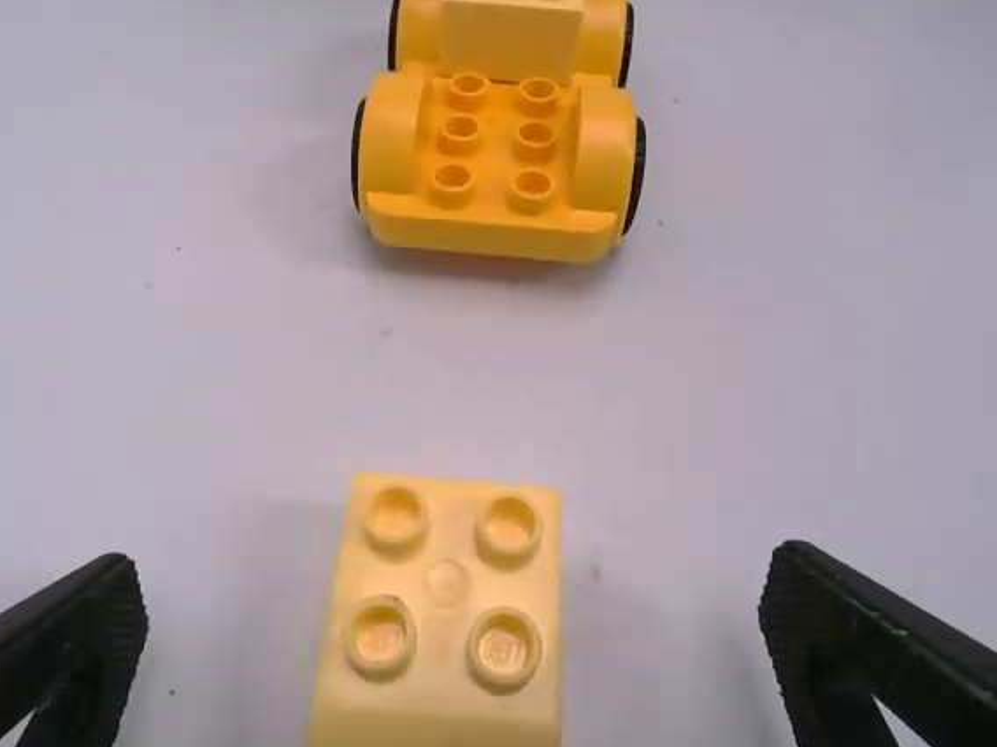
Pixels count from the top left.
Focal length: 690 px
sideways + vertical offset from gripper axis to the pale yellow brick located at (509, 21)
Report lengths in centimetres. Right: 1.3 cm / up: 6.9 cm.
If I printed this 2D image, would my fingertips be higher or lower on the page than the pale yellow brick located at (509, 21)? Lower.
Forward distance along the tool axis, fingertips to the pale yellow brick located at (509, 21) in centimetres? Roughly 9.7 cm.
